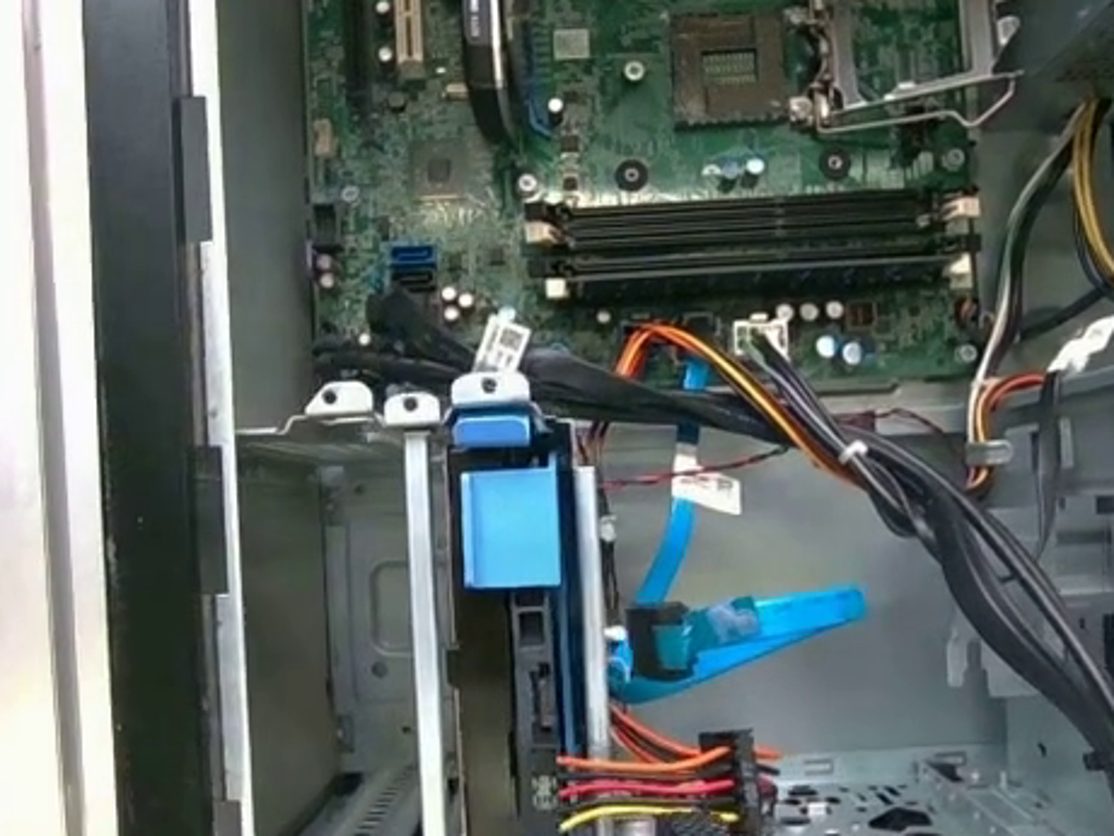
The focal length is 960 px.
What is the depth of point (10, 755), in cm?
38.0
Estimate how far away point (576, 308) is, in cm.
35.3
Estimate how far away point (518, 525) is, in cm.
21.4
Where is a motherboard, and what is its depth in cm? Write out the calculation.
Position in the image: (600, 114)
Edges: (310, 141), (970, 141)
Span in pixels = 970 - 310 = 660 px
True span ≈ 24.3 cm
Distance = focal length · true span / span in pixels = 960 · 24.3 / 660 = 35.3 cm
